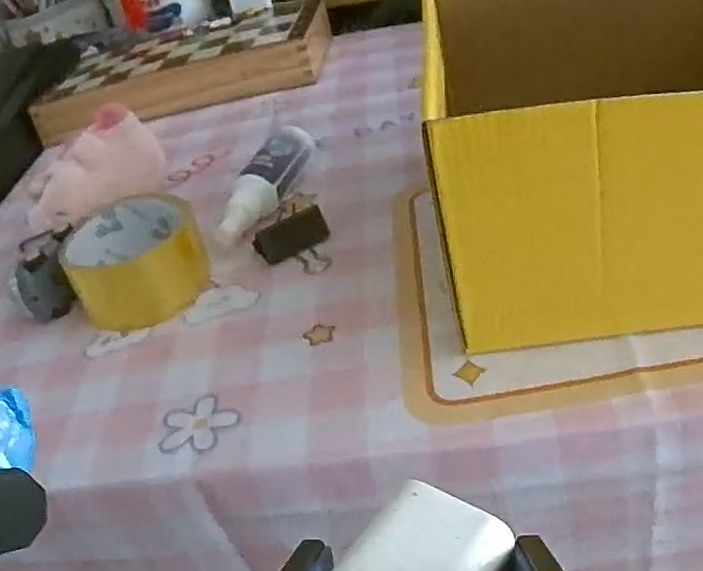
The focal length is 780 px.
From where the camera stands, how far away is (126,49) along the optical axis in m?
0.798

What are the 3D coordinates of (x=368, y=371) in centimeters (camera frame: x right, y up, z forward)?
(0.8, -4.0, 36.2)

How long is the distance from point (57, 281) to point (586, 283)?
0.312 m

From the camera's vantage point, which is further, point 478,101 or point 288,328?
point 478,101

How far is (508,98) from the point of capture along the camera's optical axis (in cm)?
49.8

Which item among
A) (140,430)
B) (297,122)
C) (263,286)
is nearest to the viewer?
(140,430)

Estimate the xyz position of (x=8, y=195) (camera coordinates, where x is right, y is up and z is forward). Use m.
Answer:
(-0.314, 0.088, 0.666)

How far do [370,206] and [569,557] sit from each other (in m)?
0.244

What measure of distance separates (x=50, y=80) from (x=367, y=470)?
25.90 inches

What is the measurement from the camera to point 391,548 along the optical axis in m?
0.130

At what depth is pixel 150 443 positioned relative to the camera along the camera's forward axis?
0.355m

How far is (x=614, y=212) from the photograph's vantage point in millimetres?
308

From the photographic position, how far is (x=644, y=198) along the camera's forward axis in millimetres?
303

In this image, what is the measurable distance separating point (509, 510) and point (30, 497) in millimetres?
222

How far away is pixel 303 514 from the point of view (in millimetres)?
339

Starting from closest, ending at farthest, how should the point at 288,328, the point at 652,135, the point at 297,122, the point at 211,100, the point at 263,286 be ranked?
the point at 652,135
the point at 288,328
the point at 263,286
the point at 297,122
the point at 211,100

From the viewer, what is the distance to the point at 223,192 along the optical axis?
21.69 inches

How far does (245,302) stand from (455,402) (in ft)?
0.485

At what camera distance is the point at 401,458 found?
318 millimetres

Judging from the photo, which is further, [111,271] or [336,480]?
[111,271]

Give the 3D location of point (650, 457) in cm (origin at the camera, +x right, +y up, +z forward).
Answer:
(12.5, -7.1, 30.6)

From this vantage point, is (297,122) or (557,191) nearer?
(557,191)

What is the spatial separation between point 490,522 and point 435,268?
0.290m
